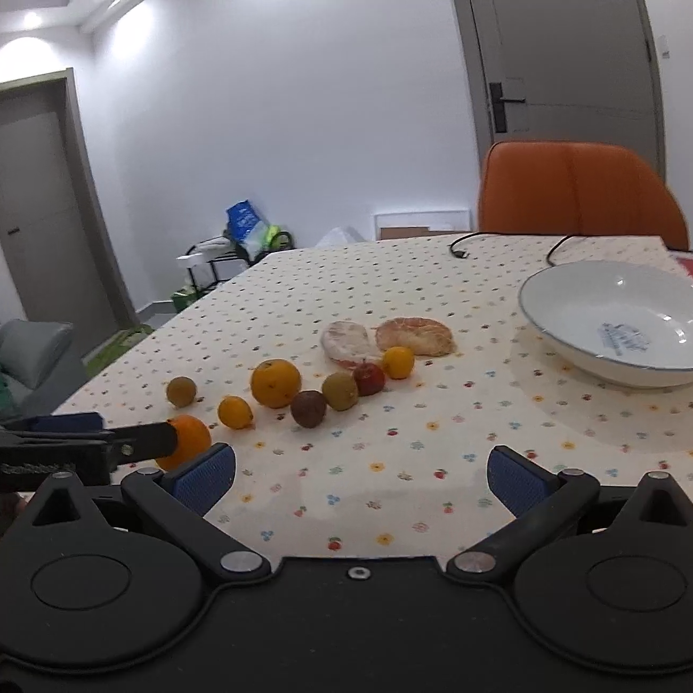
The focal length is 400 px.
<question>Any idea how wide the orange at [275, 381] is? Roughly is fine. Don't use digits.</question>
<answer>four centimetres</answer>
<question>What's the camera's distance to the white bowl? Roughly is fine. Don't use digits.</question>
<answer>thirty centimetres</answer>
<question>Check whether the width of the dark brown fruit at [308, 408] is under 1 centimetre. (Y/N)</question>
<answer>N</answer>
